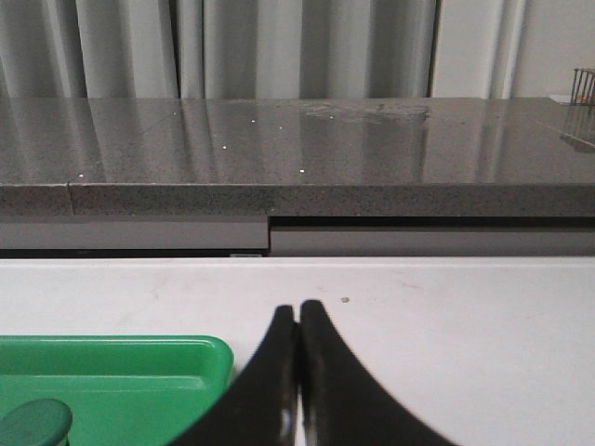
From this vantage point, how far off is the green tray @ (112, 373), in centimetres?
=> Maybe 37.9 cm.
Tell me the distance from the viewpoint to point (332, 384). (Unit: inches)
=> Roughly 3.0 in from the viewpoint.
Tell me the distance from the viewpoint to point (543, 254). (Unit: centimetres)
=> Maybe 57.1 cm.
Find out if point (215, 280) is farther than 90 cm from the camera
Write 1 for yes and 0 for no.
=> 0
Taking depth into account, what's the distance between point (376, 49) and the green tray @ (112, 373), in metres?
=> I get 0.921 m.
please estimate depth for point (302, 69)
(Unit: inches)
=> Depth: 42.7 in.
